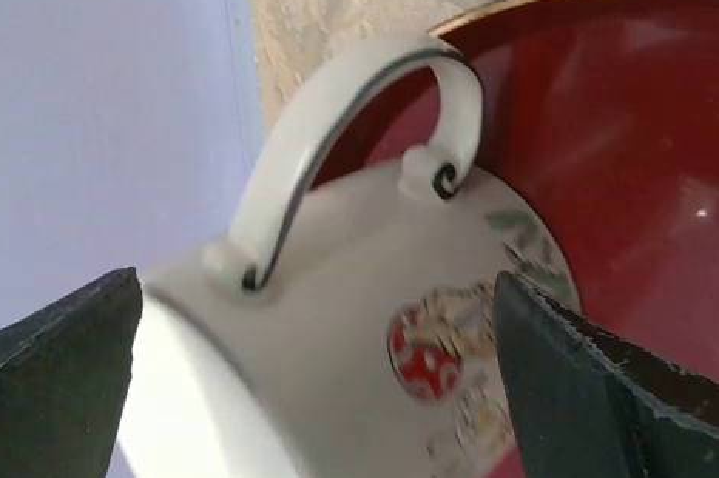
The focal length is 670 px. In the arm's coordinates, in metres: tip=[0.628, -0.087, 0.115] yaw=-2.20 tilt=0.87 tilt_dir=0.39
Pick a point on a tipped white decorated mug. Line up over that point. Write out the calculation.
Tipped white decorated mug: pixel (369, 352)
Where the gripper would land: (317, 290)
Error right in the image ≈ 0.013 m
Error up in the image ≈ -0.011 m
Image right, in the arm's axes = (cos(yaw), sin(yaw)) = (cos(-2.20), sin(-2.20)) = (-0.589, -0.808)
Image up, in the arm's axes = (-sin(yaw), cos(yaw)) = (0.808, -0.589)
Move = error right * image right + error up * image up = 0.013 * (-0.589, -0.808) + (-0.011) * (0.808, -0.589) = (-0.017, -0.004) m
Goal = tip + move = (0.628, -0.087) + (-0.017, -0.004) = (0.611, -0.091) m
Distance to move = sqrt((-0.017)^2 + (-0.004)^2) = 0.017 m
Lined up already (within 0.02 m)? 0.017 < 0.02, so yes
